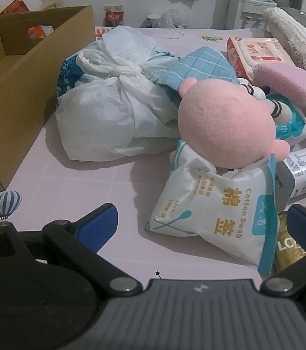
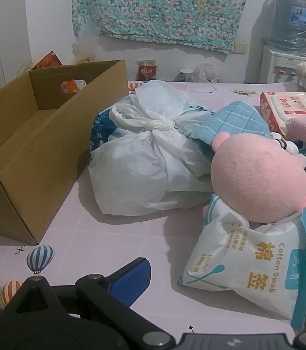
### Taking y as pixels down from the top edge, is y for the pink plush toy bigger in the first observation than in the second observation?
No.

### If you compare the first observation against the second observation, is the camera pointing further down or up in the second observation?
Up.

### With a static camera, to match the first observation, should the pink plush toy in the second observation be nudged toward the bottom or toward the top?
Toward the top.

